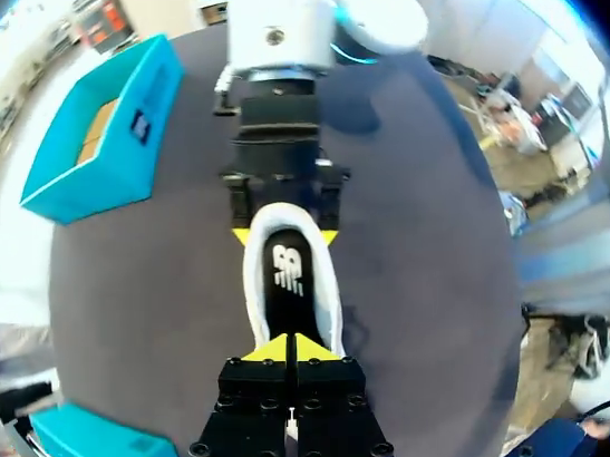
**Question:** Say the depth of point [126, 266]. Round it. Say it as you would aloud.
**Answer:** Thirty centimetres

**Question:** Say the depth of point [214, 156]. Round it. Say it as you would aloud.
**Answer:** Thirty-six centimetres

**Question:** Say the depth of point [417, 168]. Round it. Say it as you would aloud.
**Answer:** Thirty-six centimetres

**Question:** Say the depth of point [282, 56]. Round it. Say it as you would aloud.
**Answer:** Sixteen centimetres

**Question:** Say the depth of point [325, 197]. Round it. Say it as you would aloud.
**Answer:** Twenty-four centimetres

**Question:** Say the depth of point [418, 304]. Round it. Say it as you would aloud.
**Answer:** Twenty-nine centimetres

